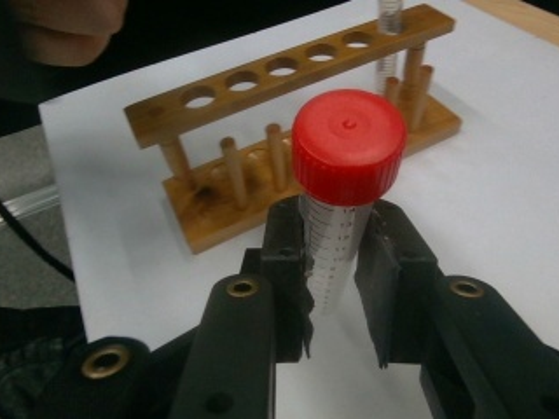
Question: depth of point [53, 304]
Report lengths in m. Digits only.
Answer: 0.986

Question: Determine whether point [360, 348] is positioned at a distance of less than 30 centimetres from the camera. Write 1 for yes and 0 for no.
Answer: 1

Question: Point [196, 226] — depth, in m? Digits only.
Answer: 0.264

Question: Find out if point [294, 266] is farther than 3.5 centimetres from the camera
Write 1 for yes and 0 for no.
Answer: 1

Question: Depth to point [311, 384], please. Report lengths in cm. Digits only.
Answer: 20.6

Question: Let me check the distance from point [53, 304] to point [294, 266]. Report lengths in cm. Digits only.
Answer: 110.4

